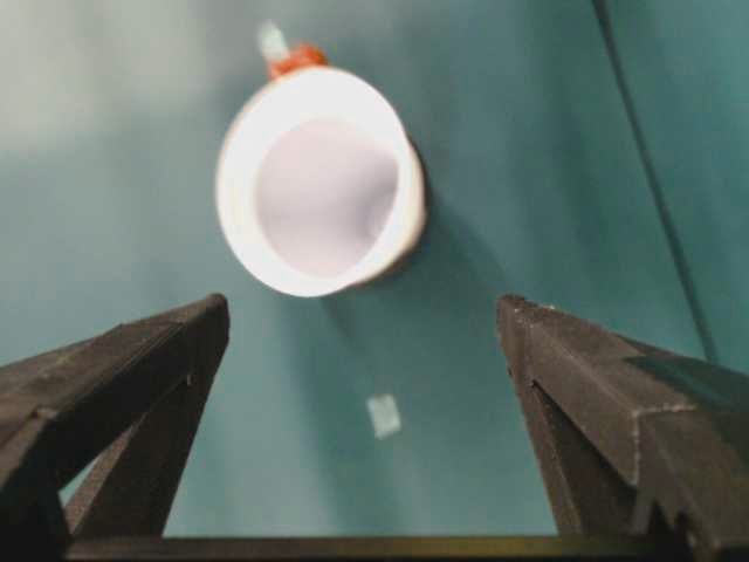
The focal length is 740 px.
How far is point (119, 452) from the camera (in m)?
0.095
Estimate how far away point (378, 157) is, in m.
0.305
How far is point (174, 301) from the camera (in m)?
0.361
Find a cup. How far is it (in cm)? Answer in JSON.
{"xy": [318, 180], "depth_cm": 31.1}
